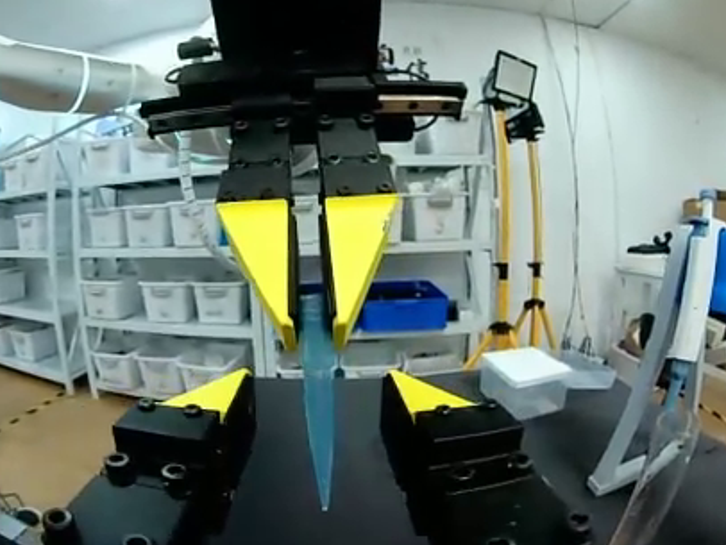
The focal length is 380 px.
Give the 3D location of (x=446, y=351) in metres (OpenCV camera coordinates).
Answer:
(0.510, 0.481, 2.233)

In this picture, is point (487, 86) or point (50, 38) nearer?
point (487, 86)

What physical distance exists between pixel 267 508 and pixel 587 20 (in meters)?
3.433

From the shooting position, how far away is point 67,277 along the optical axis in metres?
2.092

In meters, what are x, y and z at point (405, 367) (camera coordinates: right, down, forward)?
(0.234, 0.515, 2.003)

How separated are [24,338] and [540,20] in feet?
14.870

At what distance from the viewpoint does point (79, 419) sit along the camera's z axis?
5.200ft

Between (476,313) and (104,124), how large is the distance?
288.2cm

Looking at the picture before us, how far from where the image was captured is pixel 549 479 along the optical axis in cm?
33.8

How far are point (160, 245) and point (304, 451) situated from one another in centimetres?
173.0

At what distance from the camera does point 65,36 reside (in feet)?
5.840

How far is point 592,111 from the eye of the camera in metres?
2.259

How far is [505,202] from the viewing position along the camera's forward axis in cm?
168.0

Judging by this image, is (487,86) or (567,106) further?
(567,106)

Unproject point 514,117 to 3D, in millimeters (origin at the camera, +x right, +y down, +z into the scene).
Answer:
(872, -846, 1874)

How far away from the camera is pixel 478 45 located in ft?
7.175

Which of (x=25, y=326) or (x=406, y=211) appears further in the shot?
(x=25, y=326)

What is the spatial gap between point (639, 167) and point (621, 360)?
1.492m

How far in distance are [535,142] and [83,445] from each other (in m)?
2.879

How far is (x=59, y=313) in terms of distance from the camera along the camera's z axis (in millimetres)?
1806

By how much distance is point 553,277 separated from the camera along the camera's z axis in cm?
234.9
